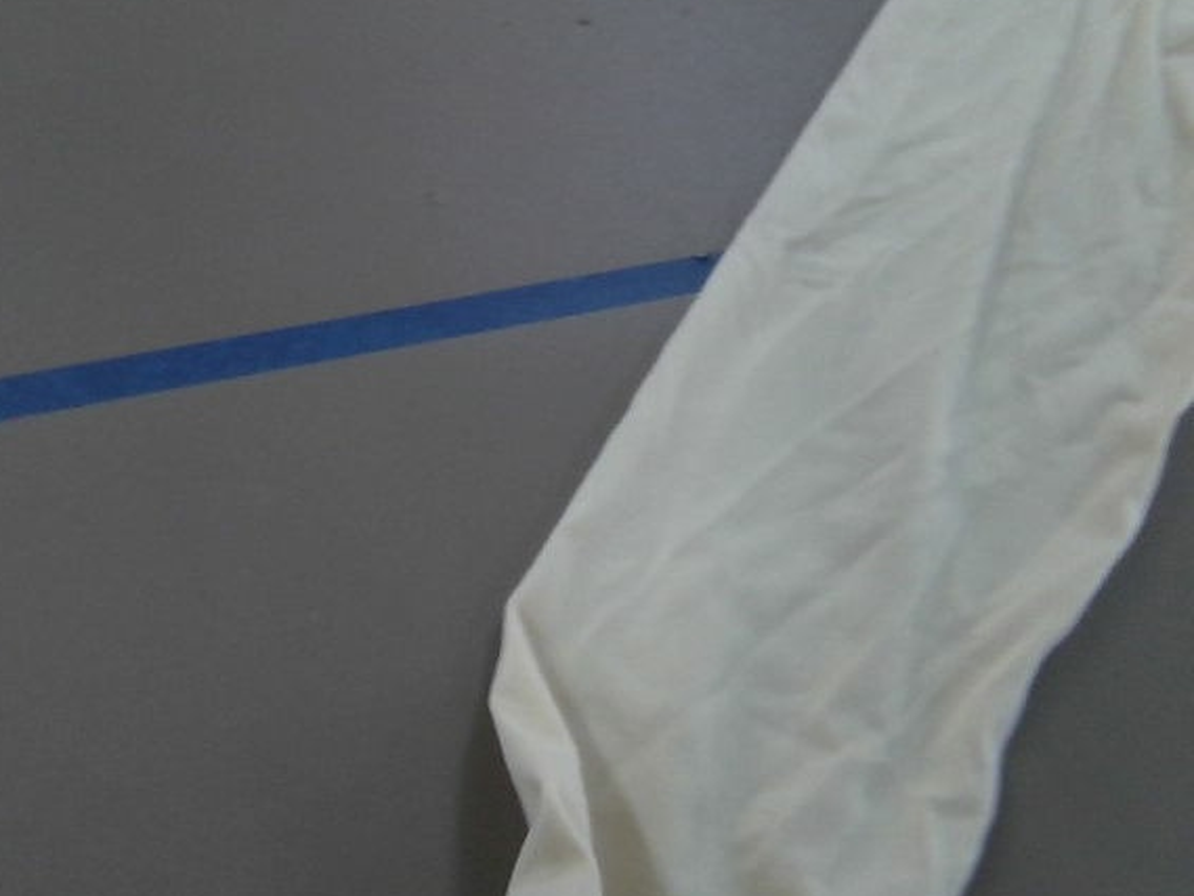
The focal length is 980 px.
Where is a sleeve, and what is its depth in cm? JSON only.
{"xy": [838, 594], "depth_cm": 20.9}
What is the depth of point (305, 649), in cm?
19.3
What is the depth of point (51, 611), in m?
0.189
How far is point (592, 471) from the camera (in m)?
0.212
